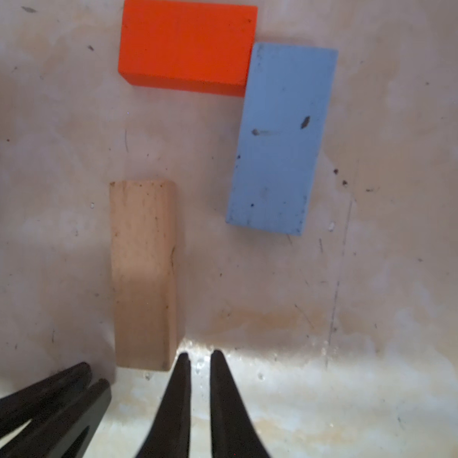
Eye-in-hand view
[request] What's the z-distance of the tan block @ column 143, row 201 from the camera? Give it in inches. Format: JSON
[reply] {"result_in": 4}
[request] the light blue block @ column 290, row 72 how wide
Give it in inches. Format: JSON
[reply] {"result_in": 1}
